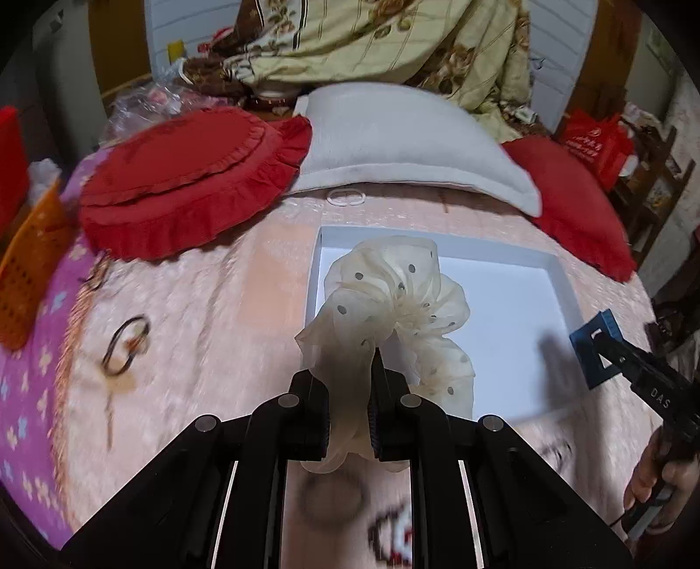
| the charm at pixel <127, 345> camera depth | 0.214m |
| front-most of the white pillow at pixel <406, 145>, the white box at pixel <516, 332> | The white box |
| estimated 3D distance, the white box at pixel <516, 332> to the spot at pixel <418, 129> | 0.290m |
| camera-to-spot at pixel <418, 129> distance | 0.317m |
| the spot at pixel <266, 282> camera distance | 0.266m |
